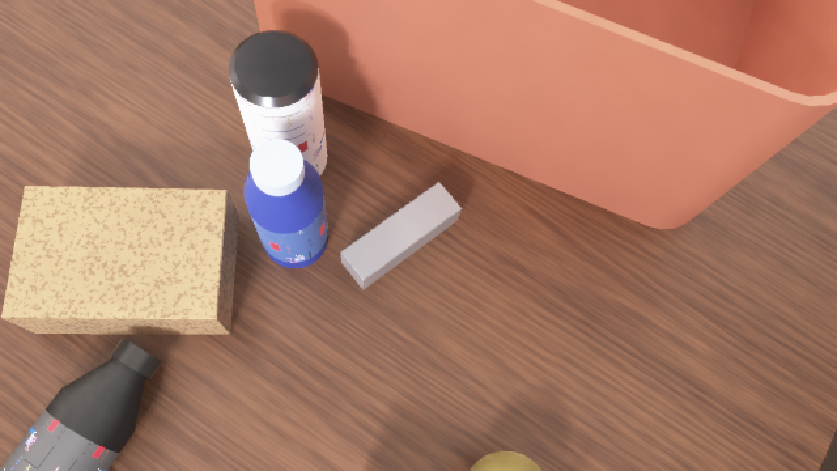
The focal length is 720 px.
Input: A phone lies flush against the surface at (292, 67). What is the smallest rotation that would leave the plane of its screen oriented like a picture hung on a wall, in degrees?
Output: 90 degrees
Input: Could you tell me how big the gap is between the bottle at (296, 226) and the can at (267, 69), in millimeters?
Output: 12mm
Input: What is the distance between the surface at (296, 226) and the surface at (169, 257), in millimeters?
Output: 91mm
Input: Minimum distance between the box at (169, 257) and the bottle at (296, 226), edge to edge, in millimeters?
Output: 18mm
